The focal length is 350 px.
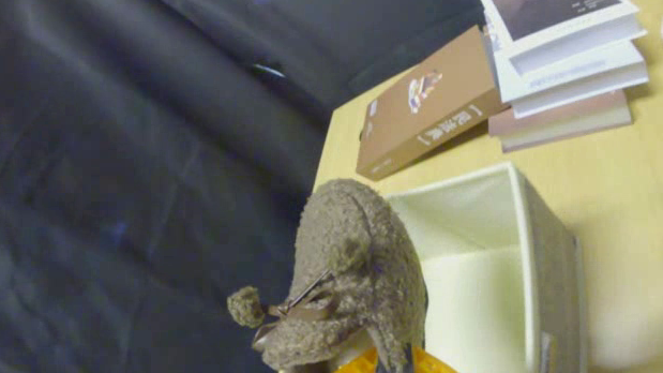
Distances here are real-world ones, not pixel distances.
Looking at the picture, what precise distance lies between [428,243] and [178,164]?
0.569 metres

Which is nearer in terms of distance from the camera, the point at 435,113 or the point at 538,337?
the point at 538,337

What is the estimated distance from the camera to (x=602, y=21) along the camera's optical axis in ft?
0.782

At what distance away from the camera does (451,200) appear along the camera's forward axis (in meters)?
0.238

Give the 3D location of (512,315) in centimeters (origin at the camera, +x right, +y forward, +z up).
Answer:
(16.3, 27.1, -13.6)

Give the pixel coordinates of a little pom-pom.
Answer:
(244, 307)

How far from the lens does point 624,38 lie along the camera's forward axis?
24.1 centimetres

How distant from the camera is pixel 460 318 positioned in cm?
31.0

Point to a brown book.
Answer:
(428, 105)

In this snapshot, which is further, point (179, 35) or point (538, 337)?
point (179, 35)

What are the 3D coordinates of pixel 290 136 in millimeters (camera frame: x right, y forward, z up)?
(-106, 884, 145)

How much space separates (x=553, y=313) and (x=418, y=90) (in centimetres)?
42.8

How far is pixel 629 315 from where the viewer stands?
202mm

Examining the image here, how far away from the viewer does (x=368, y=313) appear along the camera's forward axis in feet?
0.420

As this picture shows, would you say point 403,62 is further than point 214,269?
Yes

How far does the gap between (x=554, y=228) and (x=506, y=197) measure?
4.7 centimetres

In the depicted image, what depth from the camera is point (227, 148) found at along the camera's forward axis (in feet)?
2.541

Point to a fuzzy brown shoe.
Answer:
(348, 282)

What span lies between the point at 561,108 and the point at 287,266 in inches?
25.54

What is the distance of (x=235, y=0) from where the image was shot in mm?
738

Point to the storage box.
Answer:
[552, 287]
